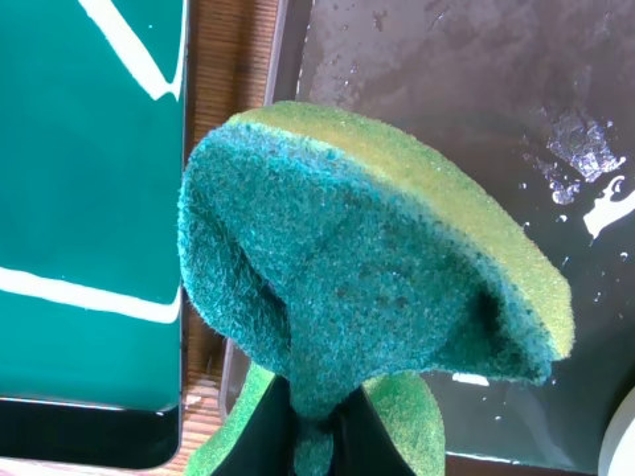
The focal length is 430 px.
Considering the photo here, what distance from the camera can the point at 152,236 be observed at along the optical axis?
0.221 m

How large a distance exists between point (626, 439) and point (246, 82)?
0.285 metres

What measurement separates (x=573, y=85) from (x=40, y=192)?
26.1 centimetres

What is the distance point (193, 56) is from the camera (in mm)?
192

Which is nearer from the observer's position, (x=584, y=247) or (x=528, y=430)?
(x=584, y=247)

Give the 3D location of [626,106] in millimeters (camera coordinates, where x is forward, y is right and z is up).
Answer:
(200, 145, 62)

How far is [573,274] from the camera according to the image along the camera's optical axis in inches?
9.07

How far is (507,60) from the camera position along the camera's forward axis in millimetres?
192

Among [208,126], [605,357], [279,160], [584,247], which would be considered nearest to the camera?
[279,160]

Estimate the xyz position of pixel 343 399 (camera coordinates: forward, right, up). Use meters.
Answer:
(0.075, 0.004, -0.028)

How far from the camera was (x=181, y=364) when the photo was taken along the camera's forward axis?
24.6 cm

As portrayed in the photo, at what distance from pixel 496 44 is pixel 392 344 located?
171 mm

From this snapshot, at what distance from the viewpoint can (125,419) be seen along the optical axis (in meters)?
0.255

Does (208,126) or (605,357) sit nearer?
(208,126)

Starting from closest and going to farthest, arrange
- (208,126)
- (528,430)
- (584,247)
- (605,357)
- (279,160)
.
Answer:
(279,160)
(208,126)
(584,247)
(605,357)
(528,430)

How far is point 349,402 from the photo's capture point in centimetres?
7.4

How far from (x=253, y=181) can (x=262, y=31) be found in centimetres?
14.9

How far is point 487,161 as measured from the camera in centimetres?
20.9

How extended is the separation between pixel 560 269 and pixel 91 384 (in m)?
0.275

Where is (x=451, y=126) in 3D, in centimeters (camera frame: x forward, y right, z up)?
(20.2, 6.3, 5.3)

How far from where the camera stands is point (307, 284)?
0.233 feet

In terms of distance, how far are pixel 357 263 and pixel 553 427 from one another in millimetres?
275

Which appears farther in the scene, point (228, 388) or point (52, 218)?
point (228, 388)
